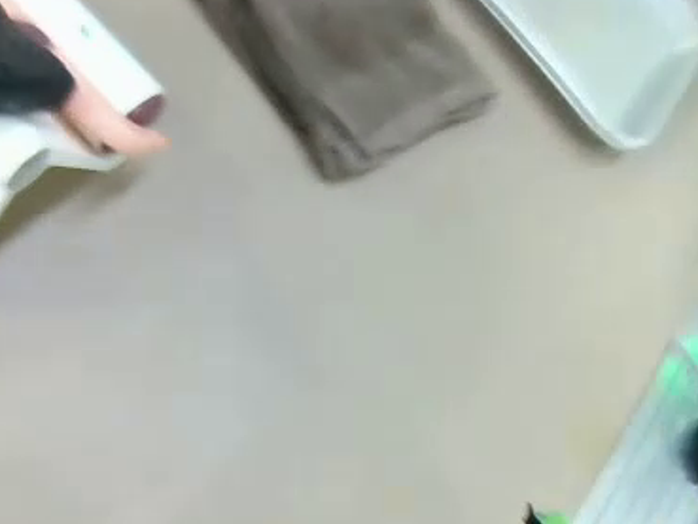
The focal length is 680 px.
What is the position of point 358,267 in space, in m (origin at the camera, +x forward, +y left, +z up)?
(0.403, -0.006, -0.003)

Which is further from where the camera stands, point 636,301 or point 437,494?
point 636,301

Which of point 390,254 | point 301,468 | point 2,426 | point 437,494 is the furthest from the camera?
point 390,254

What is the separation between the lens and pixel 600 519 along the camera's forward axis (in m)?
0.617

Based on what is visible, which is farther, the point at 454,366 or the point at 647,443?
the point at 647,443

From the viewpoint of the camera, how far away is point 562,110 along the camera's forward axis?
54.2cm

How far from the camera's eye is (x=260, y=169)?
0.393 m

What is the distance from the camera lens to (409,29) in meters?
0.481

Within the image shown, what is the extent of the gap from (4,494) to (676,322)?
51.4 centimetres

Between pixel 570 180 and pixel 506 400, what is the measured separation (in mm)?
194

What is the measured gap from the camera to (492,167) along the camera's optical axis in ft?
1.578

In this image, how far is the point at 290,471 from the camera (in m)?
0.346

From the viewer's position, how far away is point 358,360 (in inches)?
15.15

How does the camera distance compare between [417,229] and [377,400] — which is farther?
[417,229]

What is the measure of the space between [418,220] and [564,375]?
0.150m

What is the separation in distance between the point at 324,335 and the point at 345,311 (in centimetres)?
2.1

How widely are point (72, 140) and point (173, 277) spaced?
0.098 meters

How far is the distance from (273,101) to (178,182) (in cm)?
8.5

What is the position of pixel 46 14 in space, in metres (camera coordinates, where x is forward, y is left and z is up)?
(0.292, 0.142, 0.123)

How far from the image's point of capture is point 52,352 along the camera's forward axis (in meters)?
0.310

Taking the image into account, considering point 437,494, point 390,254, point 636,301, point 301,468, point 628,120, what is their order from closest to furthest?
1. point 301,468
2. point 437,494
3. point 390,254
4. point 636,301
5. point 628,120

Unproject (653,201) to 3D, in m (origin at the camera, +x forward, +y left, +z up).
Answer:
(0.568, -0.269, 0.061)

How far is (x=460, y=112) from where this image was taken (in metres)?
0.473
